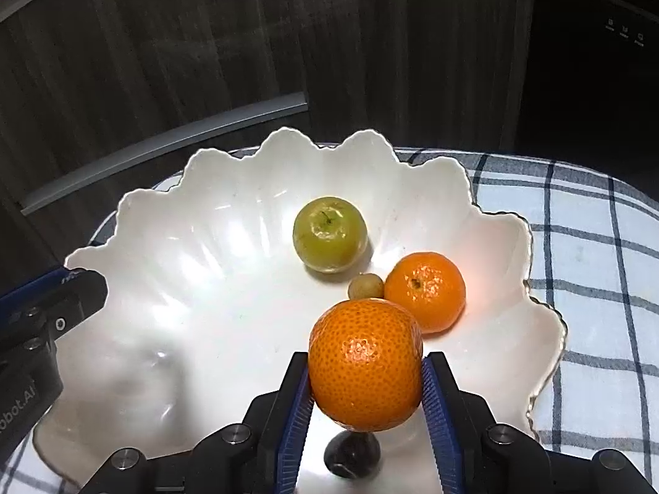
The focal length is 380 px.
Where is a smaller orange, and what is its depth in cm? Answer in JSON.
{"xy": [425, 290], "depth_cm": 20.0}
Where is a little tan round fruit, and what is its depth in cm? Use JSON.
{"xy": [365, 287], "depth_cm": 22.3}
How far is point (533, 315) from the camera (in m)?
0.16
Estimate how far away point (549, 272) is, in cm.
25.0
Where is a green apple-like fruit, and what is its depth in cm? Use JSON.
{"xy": [330, 234], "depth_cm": 22.6}
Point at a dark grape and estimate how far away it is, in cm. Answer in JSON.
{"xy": [351, 454], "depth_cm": 15.8}
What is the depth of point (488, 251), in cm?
20.3
